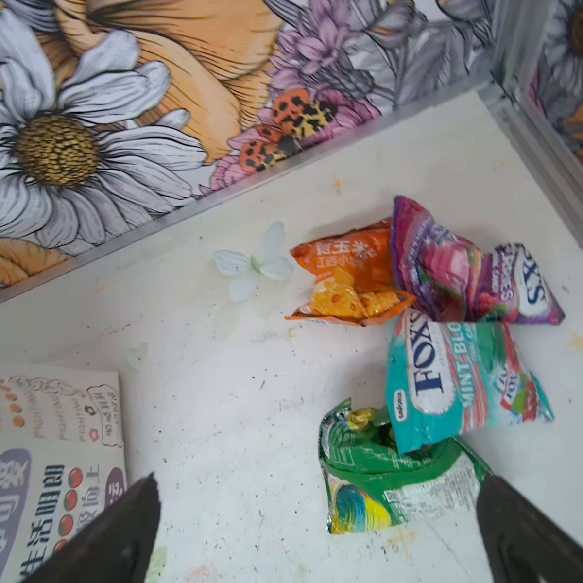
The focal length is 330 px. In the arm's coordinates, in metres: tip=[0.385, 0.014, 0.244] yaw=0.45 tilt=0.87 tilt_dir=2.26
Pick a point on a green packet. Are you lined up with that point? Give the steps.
Green packet: pixel (387, 488)
Where the gripper would land, going straight down: (376, 464)
Error right in the picture ≈ 0.005 m
Error up in the picture ≈ -0.017 m
Picture right, in the arm's axes = (cos(yaw), sin(yaw)) = (cos(0.45), sin(0.45)) = (0.900, 0.435)
Picture up, in the arm's axes = (-sin(yaw), cos(yaw)) = (-0.435, 0.900)
Move = error right × picture right + error up × picture up = 0.005 × (0.900, 0.435) + (-0.017) × (-0.435, 0.900) = (0.012, -0.013) m
Goal = tip + move = (0.385, 0.014) + (0.012, -0.013) = (0.397, 0.001) m
Length of the move = √(0.012² + (-0.013)²) = 0.018 m
Lined up (within 0.02 m)? 0.018 < 0.02, so yes
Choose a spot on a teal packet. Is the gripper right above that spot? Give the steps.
Teal packet: pixel (459, 381)
Where the gripper would land, going straight down: (376, 464)
Error right in the picture ≈ 0.064 m
Error up in the picture ≈ 0.051 m
Picture right, in the arm's axes = (cos(yaw), sin(yaw)) = (cos(0.45), sin(0.45)) = (0.900, 0.435)
Picture up, in the arm's axes = (-sin(yaw), cos(yaw)) = (-0.435, 0.900)
Move = error right × picture right + error up × picture up = 0.064 × (0.900, 0.435) + 0.051 × (-0.435, 0.900) = (0.035, 0.074) m
Goal = tip + move = (0.385, 0.014) + (0.035, 0.074) = (0.420, 0.088) m
Length of the move = √(0.035² + 0.074²) = 0.082 m
Lined up (within 0.02 m)? 0.082 ≥ 0.02, so no
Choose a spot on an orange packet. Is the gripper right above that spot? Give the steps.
Orange packet: pixel (349, 262)
Where the gripper would land, going straight down: (376, 464)
Error right in the picture ≈ -0.012 m
Error up in the picture ≈ 0.156 m
Picture right, in the arm's axes = (cos(yaw), sin(yaw)) = (cos(0.45), sin(0.45)) = (0.900, 0.435)
Picture up, in the arm's axes = (-sin(yaw), cos(yaw)) = (-0.435, 0.900)
Move = error right × picture right + error up × picture up = -0.012 × (0.900, 0.435) + 0.156 × (-0.435, 0.900) = (-0.079, 0.135) m
Goal = tip + move = (0.385, 0.014) + (-0.079, 0.135) = (0.306, 0.149) m
Length of the move = √((-0.079)² + 0.135²) = 0.156 m
Lined up (within 0.02 m)? 0.156 ≥ 0.02, so no
